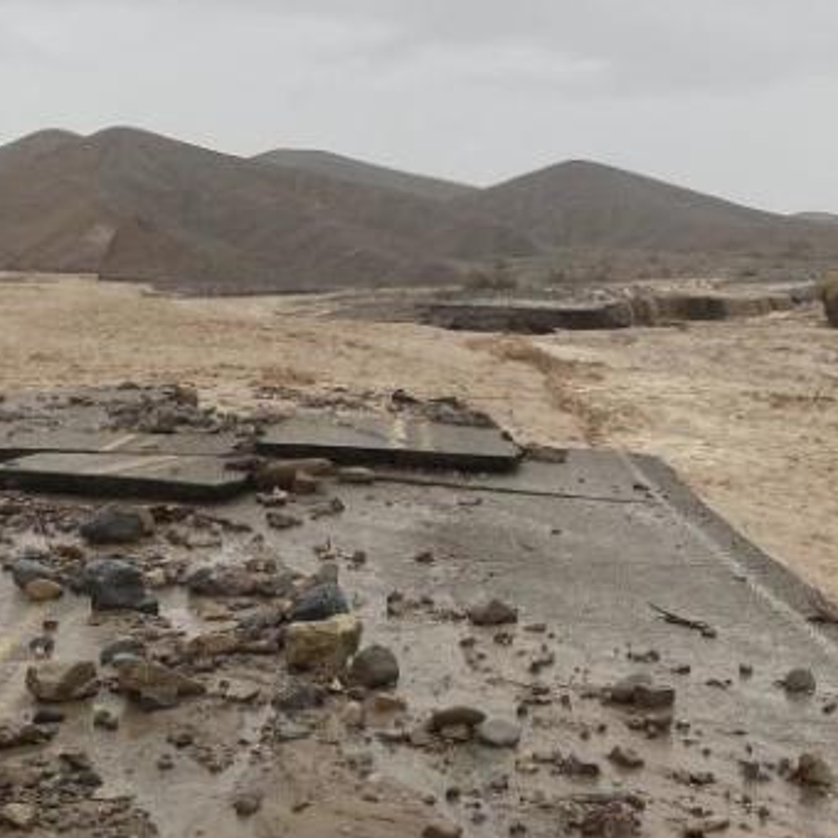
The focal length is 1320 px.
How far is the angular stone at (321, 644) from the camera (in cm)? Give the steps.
Edges: (280, 641), (361, 641)
Physical span ≈ 35.2 cm
Apparent span = 361 - 280 = 81 px
Distance from the camera = focal length · physical span / apparent span = 1320 · 35.2 / 81 = 573.6 cm
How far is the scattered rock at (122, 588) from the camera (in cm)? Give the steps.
Edges: (80, 585), (150, 585)
Physical span ≈ 34.9 cm
Apparent span = 150 - 80 = 70 px
Distance from the camera = focal length · physical span / apparent span = 1320 · 34.9 / 70 = 658.1 cm
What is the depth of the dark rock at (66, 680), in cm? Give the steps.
Edges: (25, 683), (98, 679)
Physical span ≈ 28.8 cm
Apparent span = √((98 - 25)² + (683 - 679)²) = 73 px
Distance from the camera = focal length · physical span / apparent span = 1320 · 28.8 / 73 = 520.8 cm
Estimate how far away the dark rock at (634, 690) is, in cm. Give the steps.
Edges: (602, 693), (675, 691)
Physical span ≈ 30.7 cm
Apparent span = √((675 - 602)² + (693 - 691)²) = 73 px
Distance from the camera = focal length · physical span / apparent span = 1320 · 30.7 / 73 = 555.1 cm
